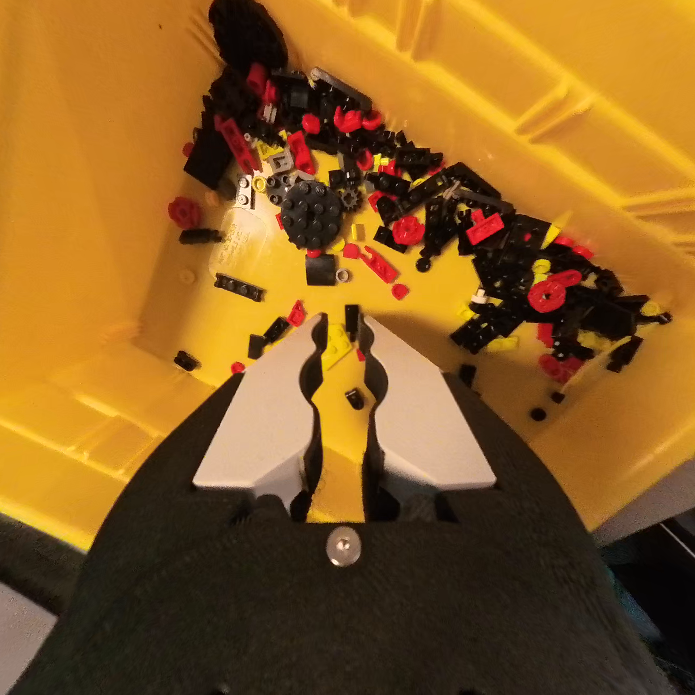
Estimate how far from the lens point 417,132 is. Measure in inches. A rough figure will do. 5 inches
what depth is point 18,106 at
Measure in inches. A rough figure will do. 3 inches
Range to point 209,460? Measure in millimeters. 68 millimeters
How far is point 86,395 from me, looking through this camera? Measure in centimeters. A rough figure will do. 15 centimeters
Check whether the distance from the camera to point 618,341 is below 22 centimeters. yes
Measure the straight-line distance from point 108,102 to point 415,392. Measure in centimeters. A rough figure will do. 15 centimeters
